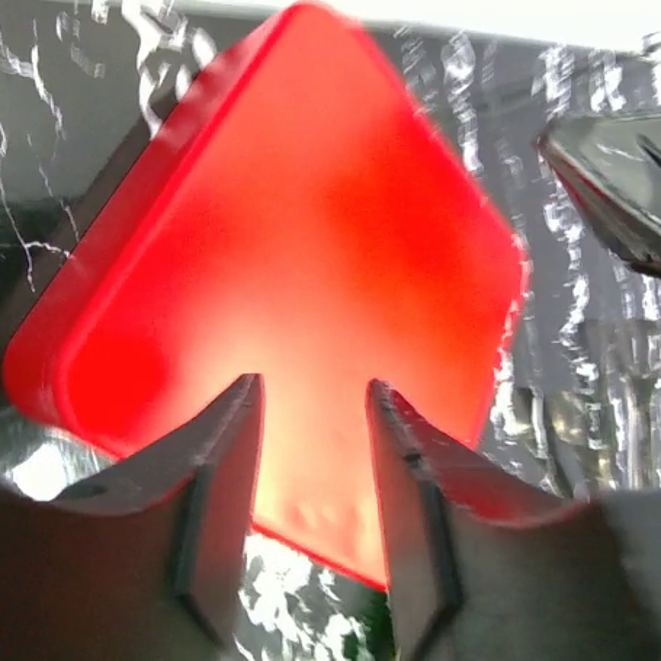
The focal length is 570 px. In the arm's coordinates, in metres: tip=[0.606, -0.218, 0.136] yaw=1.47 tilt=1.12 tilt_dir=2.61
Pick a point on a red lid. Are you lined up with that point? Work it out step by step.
Red lid: pixel (298, 236)
Where the gripper would land if it went straight down: (139, 381)
Error right in the image ~ 0.030 m
Error up in the image ~ 0.054 m
Image right, in the arm's axes = (cos(yaw), sin(yaw)) = (cos(1.47), sin(1.47)) = (0.101, 0.995)
Image up, in the arm's axes = (-sin(yaw), cos(yaw)) = (-0.995, 0.101)
Move = error right * image right + error up * image up = 0.030 * (0.101, 0.995) + 0.054 * (-0.995, 0.101) = (-0.051, 0.035) m
New position = tip + move = (0.606, -0.218) + (-0.051, 0.035) = (0.555, -0.183) m
Length of the move = sqrt((-0.051)**2 + 0.035**2) = 0.062 m
Lined up (within 0.02 m)? 0.062 >= 0.02, so no
